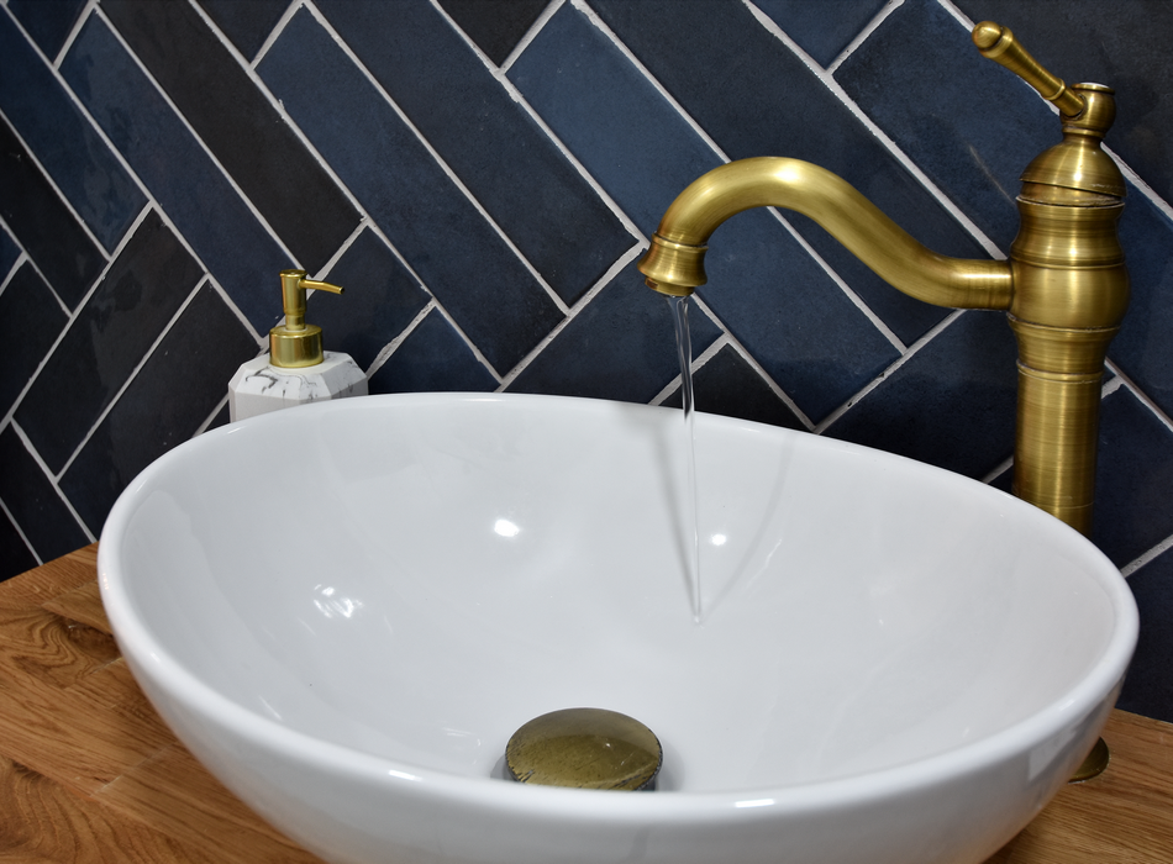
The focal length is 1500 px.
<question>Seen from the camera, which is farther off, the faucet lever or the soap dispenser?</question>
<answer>The soap dispenser</answer>
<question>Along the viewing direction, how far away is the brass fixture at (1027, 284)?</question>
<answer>Approx. 651 mm</answer>
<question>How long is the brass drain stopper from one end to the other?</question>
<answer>Approx. 67 mm</answer>
